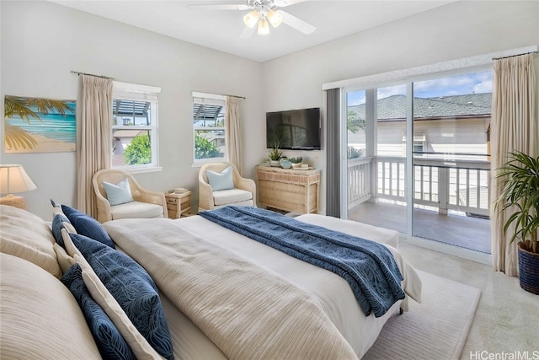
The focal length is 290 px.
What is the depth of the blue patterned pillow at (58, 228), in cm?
167.6
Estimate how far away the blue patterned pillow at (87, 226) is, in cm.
182.3
